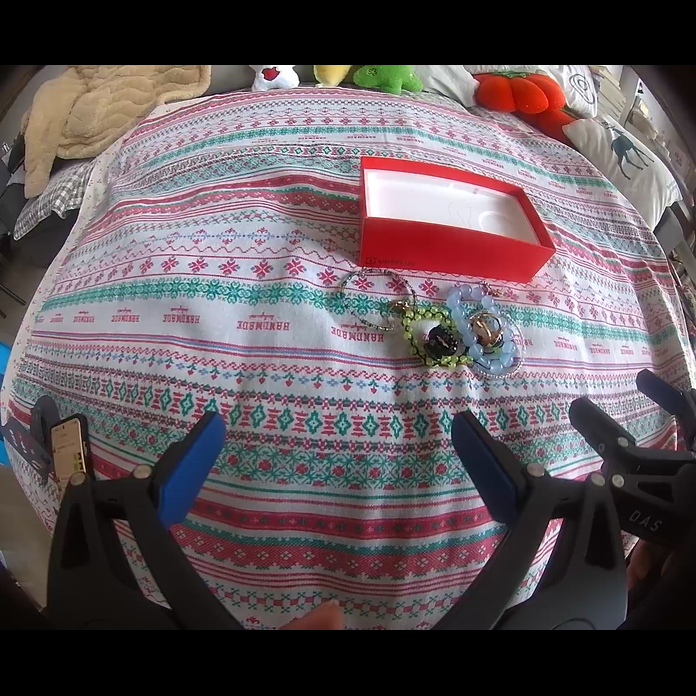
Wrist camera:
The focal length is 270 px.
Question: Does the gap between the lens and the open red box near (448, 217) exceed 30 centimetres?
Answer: Nope

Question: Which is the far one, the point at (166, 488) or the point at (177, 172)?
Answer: point at (177, 172)

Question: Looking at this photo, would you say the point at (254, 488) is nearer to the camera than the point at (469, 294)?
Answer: Yep

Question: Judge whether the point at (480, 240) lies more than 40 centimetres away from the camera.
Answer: Nope

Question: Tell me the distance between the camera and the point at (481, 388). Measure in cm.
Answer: 18.1

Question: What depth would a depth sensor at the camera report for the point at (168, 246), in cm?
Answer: 20.3

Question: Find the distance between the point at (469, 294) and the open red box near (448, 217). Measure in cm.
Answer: 7.1

